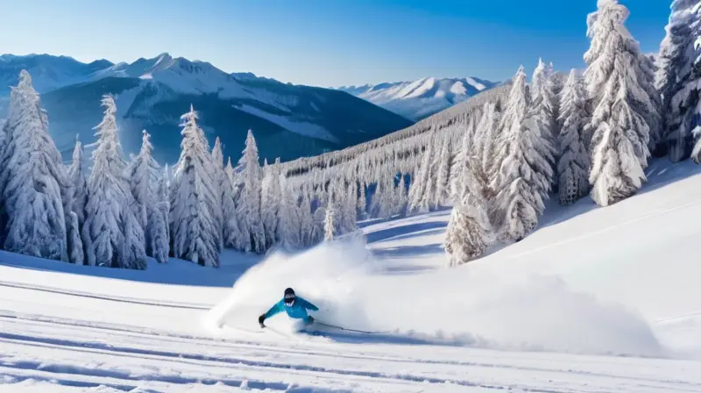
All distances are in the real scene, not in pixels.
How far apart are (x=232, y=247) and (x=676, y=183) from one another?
124ft

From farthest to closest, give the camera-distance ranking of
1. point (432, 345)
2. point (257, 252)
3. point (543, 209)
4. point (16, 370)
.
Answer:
point (257, 252), point (543, 209), point (432, 345), point (16, 370)

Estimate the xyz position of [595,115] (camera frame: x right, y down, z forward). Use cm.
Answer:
(1285, -425, 2369)

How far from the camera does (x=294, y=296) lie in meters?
8.94

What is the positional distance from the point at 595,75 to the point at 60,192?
105 feet

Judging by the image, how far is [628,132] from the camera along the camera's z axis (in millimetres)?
22391

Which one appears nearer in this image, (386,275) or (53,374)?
(53,374)

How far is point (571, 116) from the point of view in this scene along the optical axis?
25703mm

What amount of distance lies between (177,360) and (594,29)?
26.0 metres

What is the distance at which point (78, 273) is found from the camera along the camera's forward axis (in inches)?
733

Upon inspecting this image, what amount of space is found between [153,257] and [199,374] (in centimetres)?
2998

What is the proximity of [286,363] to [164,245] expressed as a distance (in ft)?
97.6

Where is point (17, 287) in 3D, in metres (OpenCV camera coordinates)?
(-9.02, 2.45, 12.22)

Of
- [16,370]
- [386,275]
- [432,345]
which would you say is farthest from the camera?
[386,275]

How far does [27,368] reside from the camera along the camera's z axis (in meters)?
6.52

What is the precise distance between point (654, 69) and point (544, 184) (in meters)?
7.96

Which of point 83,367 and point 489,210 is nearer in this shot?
point 83,367

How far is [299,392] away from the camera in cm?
613

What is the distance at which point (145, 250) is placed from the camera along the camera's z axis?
1344 inches

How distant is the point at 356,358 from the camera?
7590 millimetres

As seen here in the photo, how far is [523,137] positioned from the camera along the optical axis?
25.7 metres

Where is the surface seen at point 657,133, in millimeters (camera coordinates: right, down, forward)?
(16566, -3379, 24359)

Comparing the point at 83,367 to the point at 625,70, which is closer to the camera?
the point at 83,367
